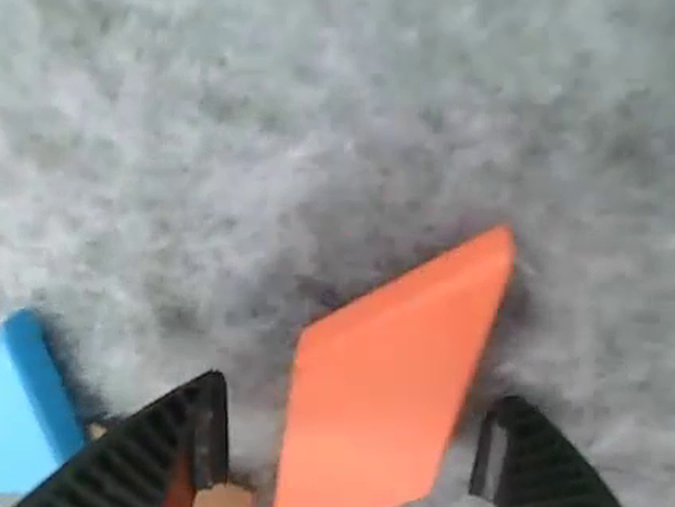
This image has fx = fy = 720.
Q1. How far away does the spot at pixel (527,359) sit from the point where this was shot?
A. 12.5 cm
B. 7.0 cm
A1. A. 12.5 cm

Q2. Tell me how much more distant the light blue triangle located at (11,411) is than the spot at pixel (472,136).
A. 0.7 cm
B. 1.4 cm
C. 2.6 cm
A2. C. 2.6 cm

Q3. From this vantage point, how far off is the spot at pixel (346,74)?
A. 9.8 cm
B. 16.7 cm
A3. A. 9.8 cm

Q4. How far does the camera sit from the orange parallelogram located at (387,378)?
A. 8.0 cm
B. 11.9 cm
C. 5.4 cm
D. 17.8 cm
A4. B. 11.9 cm

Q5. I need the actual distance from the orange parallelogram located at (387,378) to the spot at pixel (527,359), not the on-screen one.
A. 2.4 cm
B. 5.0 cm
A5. A. 2.4 cm

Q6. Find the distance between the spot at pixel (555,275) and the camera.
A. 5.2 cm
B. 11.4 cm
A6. B. 11.4 cm

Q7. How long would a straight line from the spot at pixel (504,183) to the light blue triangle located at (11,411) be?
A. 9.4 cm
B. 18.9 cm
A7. A. 9.4 cm

